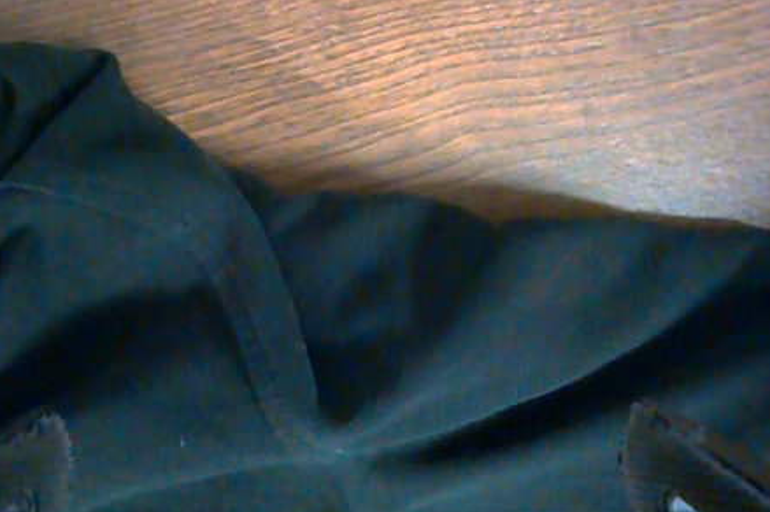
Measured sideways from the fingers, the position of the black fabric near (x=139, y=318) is 5.9 cm left.
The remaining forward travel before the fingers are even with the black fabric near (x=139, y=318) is 6.1 cm.
